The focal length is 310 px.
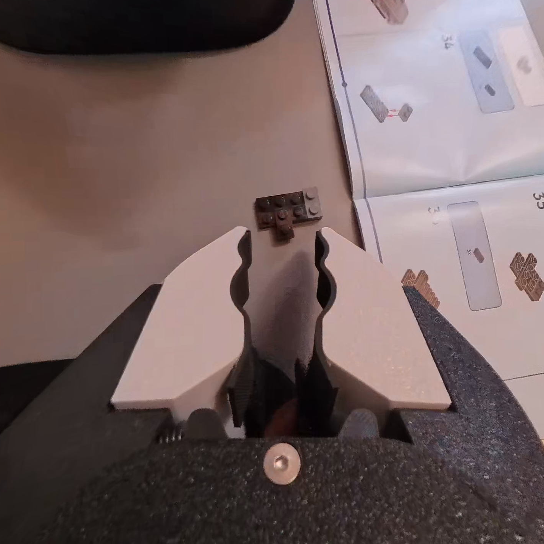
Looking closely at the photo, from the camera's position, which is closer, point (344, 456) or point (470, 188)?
point (344, 456)

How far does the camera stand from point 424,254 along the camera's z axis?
0.155 m

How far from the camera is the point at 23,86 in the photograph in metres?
0.170

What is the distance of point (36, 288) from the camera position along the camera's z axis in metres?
0.158

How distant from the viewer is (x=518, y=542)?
0.143 feet

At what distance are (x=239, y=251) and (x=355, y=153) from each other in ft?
0.308

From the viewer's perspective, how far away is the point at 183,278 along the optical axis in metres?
0.098

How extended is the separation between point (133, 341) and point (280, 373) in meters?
0.085

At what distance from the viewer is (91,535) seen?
1.83 inches

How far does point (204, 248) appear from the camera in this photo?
0.363 ft

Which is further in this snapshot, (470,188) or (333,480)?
(470,188)

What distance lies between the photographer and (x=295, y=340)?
0.153 metres

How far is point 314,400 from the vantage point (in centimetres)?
14.6

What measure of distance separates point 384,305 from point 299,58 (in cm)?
15.8

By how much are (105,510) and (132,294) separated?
11.9cm

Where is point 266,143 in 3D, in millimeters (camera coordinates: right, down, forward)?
(-3, -71, 165)

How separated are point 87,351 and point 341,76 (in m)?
0.180

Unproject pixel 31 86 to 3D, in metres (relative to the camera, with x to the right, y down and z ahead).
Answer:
(-0.132, -0.103, 0.170)

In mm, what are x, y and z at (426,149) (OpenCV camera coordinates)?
(86, -68, 161)

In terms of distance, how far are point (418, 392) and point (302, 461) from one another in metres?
0.030
